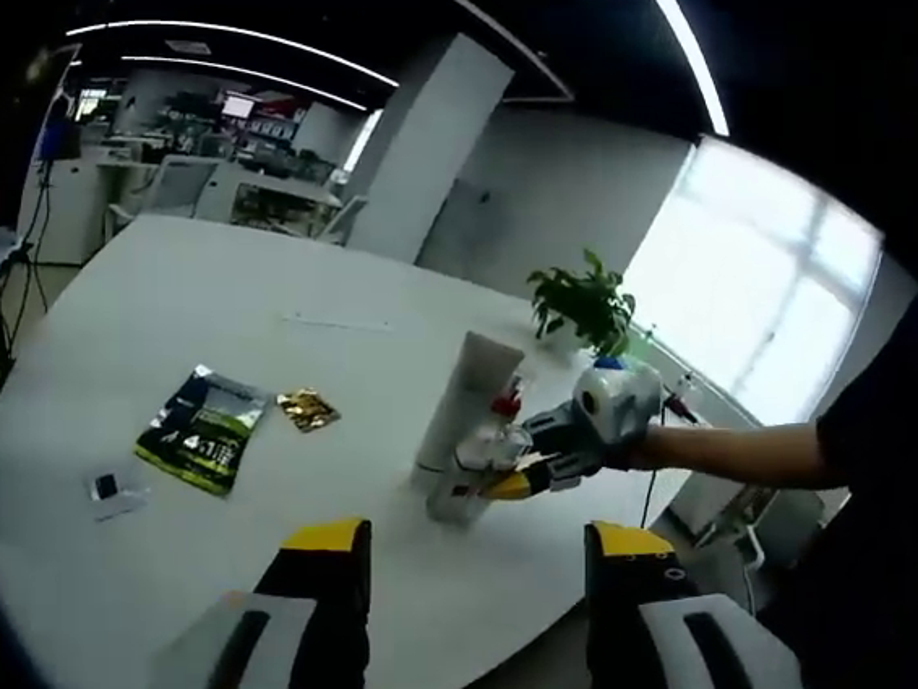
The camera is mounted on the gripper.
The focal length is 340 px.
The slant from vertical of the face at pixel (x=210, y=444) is 87°.
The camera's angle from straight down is 70°.
